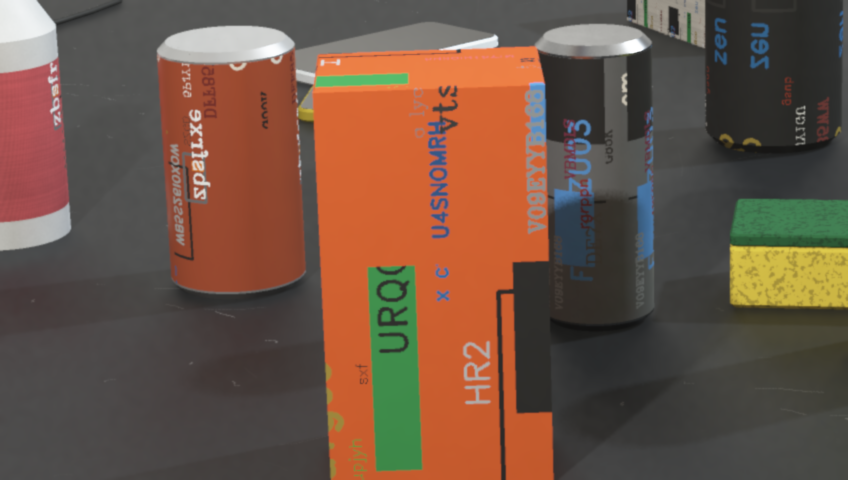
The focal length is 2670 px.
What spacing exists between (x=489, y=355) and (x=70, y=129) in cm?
64.2

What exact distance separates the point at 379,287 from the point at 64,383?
0.706ft

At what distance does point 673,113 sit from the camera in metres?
1.606

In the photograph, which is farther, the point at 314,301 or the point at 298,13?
the point at 298,13

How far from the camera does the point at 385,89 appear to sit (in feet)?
3.291

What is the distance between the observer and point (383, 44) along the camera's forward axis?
1777mm

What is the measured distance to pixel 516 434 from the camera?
104.3 centimetres

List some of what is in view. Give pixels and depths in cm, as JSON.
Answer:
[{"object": "can", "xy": [232, 161], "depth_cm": 126.4}]

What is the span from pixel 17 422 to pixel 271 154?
8.10 inches

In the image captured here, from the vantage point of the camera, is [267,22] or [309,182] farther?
[267,22]

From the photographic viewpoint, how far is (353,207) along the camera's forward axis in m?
1.016

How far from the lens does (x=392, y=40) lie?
70.37 inches

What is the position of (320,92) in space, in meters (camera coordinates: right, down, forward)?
(-0.039, -0.055, 1.003)

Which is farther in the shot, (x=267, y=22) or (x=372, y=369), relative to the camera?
(x=267, y=22)

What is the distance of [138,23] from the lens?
190.7 cm

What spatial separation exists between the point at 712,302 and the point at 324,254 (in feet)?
0.968

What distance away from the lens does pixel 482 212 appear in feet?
3.336

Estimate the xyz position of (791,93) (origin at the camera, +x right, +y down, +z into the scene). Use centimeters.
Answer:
(20.6, -8.2, 149.4)
